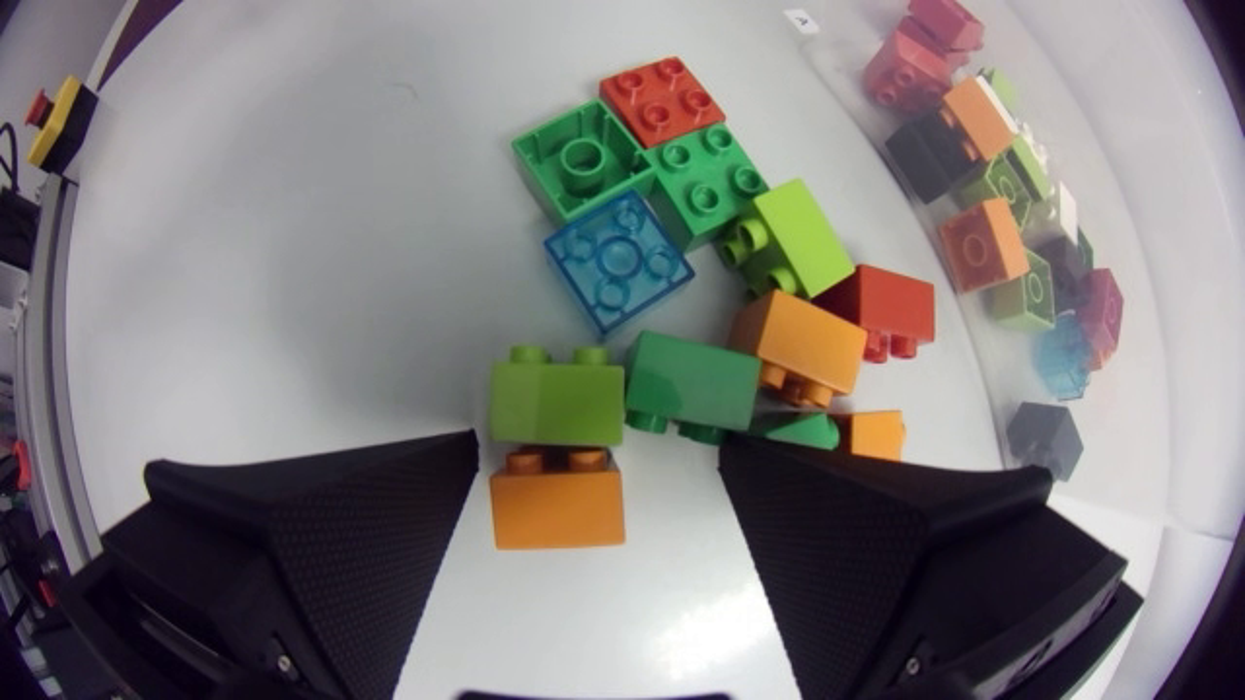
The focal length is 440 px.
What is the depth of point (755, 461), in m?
0.088
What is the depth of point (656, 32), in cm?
15.8
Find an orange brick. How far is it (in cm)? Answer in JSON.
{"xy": [561, 504], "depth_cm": 9.7}
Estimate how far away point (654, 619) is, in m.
0.121
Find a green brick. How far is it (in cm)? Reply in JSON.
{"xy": [557, 395], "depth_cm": 10.1}
